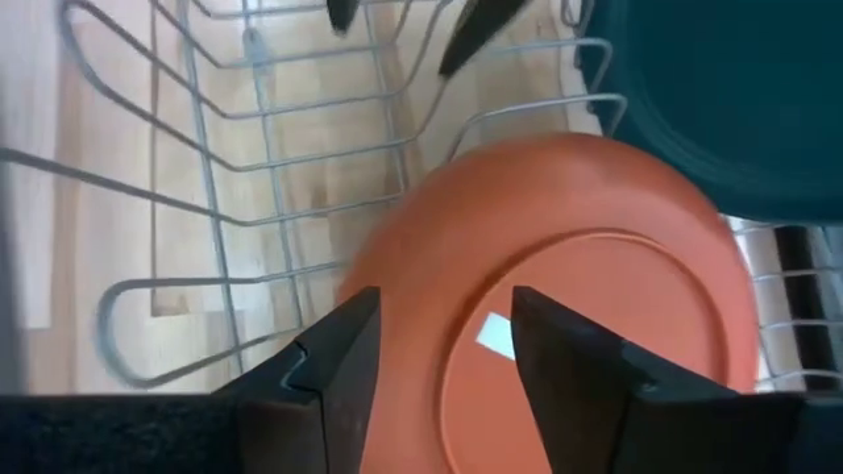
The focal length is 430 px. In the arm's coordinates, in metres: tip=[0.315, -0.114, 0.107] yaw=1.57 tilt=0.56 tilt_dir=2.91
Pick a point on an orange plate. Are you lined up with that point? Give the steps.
Orange plate: at (557, 212)
Going straight down, the gripper lands at: (434, 308)
Offset right in the picture ~ 0.044 m
Offset up in the picture ~ 0.034 m
Picture right, in the arm's axes = (cos(yaw), sin(yaw)) = (cos(1.57), sin(1.57)) = (0.001, 1.000)
Picture up, in the arm's axes = (-sin(yaw), cos(yaw)) = (-1.000, 0.001)
Move = offset right * picture right + offset up * picture up = 0.044 * (0.001, 1.000) + 0.034 * (-1.000, 0.001) = (-0.034, 0.044) m
Target = tip + move = (0.315, -0.114) + (-0.034, 0.044) = (0.281, -0.070) m
Length of the move = sqrt((-0.034)**2 + 0.044**2) = 0.056 m
Lined up (within 0.02 m)? 0.056 >= 0.02, so no
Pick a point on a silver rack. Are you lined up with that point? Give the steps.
Silver rack: at (258, 59)
Going straight down, the gripper lands at: (434, 308)
Offset right in the picture ~ -0.086 m
Offset up in the picture ~ 0.134 m
Picture right, in the arm's axes = (cos(yaw), sin(yaw)) = (cos(1.57), sin(1.57)) = (0.001, 1.000)
Picture up, in the arm's axes = (-sin(yaw), cos(yaw)) = (-1.000, 0.001)
Move = offset right * picture right + offset up * picture up = -0.086 * (0.001, 1.000) + 0.134 * (-1.000, 0.001) = (-0.134, -0.086) m
Target = tip + move = (0.315, -0.114) + (-0.134, -0.086) = (0.181, -0.200) m
Length of the move = sqrt((-0.134)**2 + (-0.086)**2) = 0.159 m
Lined up (within 0.02 m)? 0.159 >= 0.02, so no
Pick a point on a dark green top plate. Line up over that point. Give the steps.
Dark green top plate: at (727, 66)
Going straight down, the gripper lands at: (434, 308)
Offset right in the picture ~ 0.157 m
Offset up in the picture ~ 0.123 m
Picture right, in the arm's axes = (cos(yaw), sin(yaw)) = (cos(1.57), sin(1.57)) = (0.001, 1.000)
Picture up, in the arm's axes = (-sin(yaw), cos(yaw)) = (-1.000, 0.001)
Move = offset right * picture right + offset up * picture up = 0.157 * (0.001, 1.000) + 0.123 * (-1.000, 0.001) = (-0.123, 0.157) m
Target = tip + move = (0.315, -0.114) + (-0.123, 0.157) = (0.192, 0.043) m
Length of the move = sqrt((-0.123)**2 + 0.157**2) = 0.199 m
Already lined up (within 0.02 m)? 0.199 >= 0.02, so no
